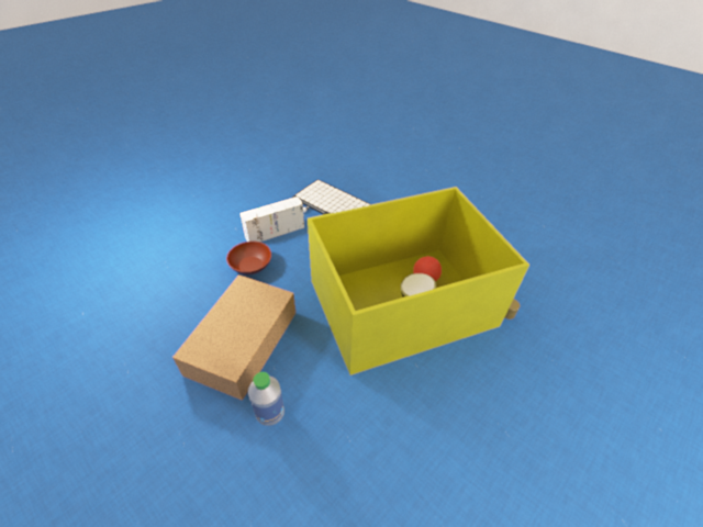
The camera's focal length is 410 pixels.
(1) Give the depth of the bottle near (x=266, y=399) relative to the camera. (in cm)
Solution: about 76 cm
(2) The box near (x=236, y=336): less than 50 cm from camera? (yes/no)
Solution: no
(3) Need the farther of point (x=344, y=324) and the bowl near (x=248, y=257) from the camera.
Solution: the bowl near (x=248, y=257)
(4) How long would a straight line from point (x=581, y=524) to the bowl near (x=248, y=257) be in cm?
Solution: about 95 cm
(5) Estimate the distance from the camera to point (x=199, y=256). (in cm)
Solution: about 116 cm
